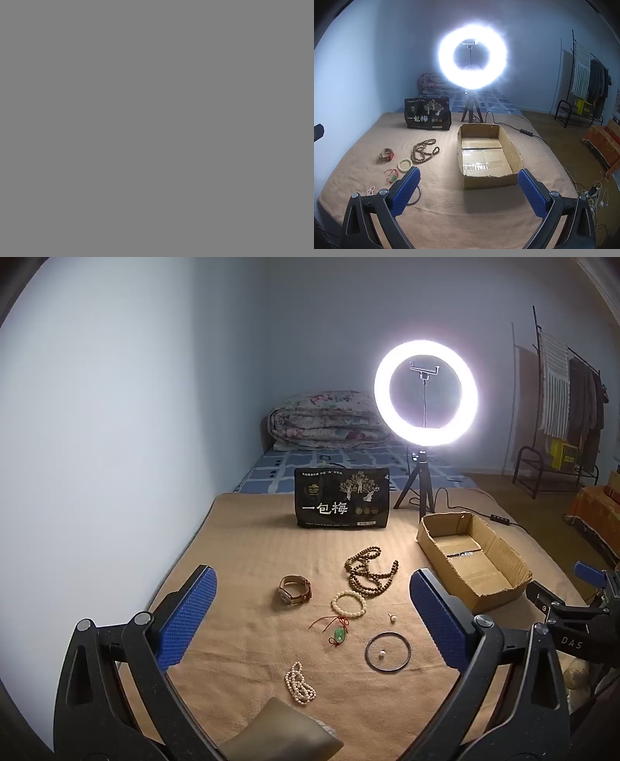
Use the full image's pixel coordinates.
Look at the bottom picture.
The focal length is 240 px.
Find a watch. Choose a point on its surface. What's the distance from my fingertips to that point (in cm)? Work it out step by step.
Where the fingertips would meet: pixel (310, 564), depth ≈ 13.1 cm
Watch: pixel (295, 591), depth ≈ 41.8 cm
Ahead = object depth − fingertip depth = 41.8 − 13.1 = 28.7 cm
Right of the fingertips ≈ -2.7 cm
Down from the fingertips ≈ 12.9 cm
Total distance = √(ahead² + right² + down²) = √(28.7² + (-2.7)² + 12.9²) = 31.6 cm
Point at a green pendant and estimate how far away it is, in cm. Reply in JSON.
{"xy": [340, 633], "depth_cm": 33.3}
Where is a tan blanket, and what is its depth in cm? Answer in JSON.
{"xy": [241, 552], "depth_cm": 52.2}
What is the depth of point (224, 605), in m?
0.382
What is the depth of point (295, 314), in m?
1.293
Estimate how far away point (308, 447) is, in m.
1.324
